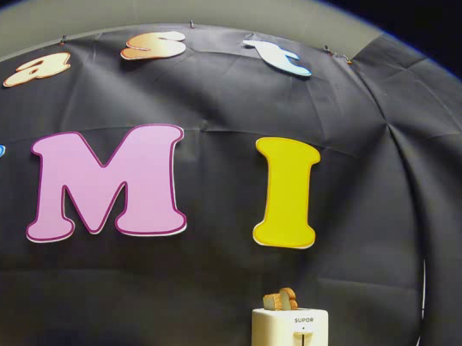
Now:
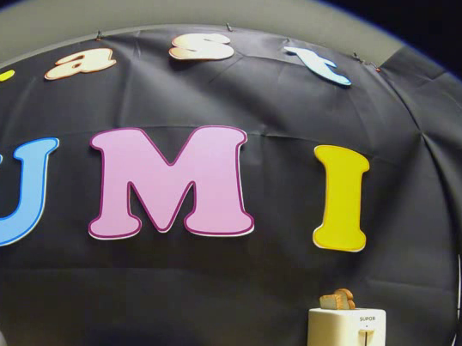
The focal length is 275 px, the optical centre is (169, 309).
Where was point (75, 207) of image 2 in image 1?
[18, 211]
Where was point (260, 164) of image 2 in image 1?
[197, 160]
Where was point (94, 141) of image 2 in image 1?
[34, 147]
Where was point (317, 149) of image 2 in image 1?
[259, 142]
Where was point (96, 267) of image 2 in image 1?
[37, 269]
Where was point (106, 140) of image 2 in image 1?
[46, 145]
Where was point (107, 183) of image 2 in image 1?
[44, 187]
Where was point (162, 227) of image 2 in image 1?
[94, 228]
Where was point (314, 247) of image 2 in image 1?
[255, 245]
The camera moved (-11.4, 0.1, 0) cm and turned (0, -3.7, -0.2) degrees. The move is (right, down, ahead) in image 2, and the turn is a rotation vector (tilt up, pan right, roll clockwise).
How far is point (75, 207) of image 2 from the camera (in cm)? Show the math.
In image 1: (18, 211)
Lens distortion: too large to triangulate
Depth by eye ≈ 58.0 cm
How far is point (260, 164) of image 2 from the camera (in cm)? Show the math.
In image 1: (197, 160)
Lens distortion: too large to triangulate
Depth by eye ≈ 53.6 cm
